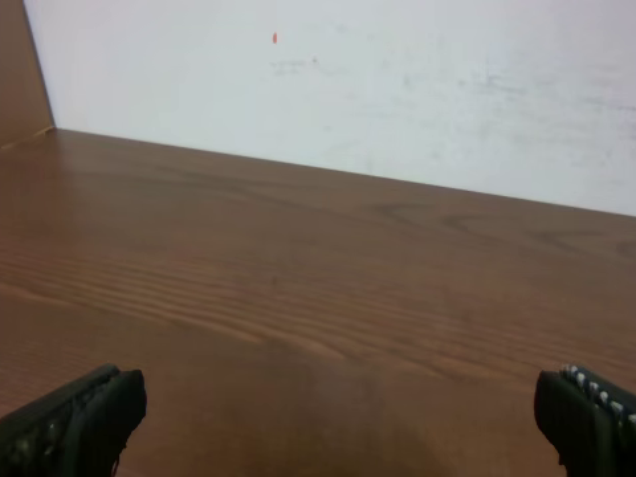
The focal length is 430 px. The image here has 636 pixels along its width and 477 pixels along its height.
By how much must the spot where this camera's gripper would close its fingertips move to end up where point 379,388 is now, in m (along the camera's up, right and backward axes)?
(-0.071, 0.039, -0.204)

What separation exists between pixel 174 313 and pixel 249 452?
14.0cm

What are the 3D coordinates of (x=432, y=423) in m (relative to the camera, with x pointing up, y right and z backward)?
(-0.121, 0.075, -0.277)

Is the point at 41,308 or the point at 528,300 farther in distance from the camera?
the point at 528,300

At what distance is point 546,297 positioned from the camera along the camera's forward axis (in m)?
0.40

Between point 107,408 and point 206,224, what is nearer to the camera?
point 107,408

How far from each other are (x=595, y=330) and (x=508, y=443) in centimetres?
16.2

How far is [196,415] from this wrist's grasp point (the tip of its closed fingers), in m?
0.21

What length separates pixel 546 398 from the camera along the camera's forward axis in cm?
9.8

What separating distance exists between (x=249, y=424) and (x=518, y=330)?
0.23 meters

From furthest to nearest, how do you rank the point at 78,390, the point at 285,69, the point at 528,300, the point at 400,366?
the point at 285,69 → the point at 528,300 → the point at 400,366 → the point at 78,390

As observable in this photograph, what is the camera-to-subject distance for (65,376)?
297 millimetres

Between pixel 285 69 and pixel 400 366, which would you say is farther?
pixel 285 69

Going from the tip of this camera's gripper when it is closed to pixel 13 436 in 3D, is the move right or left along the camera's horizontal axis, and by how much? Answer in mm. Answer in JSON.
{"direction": "left", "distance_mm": 51}

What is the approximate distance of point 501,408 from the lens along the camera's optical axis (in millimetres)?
289

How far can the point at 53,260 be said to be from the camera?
407 mm

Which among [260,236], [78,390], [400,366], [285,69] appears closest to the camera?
[78,390]

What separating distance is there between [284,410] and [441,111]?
0.43 meters

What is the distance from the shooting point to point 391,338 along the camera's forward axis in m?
0.34

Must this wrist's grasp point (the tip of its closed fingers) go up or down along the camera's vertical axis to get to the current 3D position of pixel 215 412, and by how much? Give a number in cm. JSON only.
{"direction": "down", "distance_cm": 7.7}

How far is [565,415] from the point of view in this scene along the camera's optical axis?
0.09m

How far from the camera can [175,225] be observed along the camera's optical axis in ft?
1.54

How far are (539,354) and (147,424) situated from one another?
290 millimetres

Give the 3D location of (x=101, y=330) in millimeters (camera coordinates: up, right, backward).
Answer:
(-70, -163, -334)

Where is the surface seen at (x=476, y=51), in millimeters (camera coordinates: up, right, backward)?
(226, 191, -506)

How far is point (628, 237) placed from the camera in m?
0.50

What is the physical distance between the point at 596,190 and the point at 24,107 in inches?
31.67
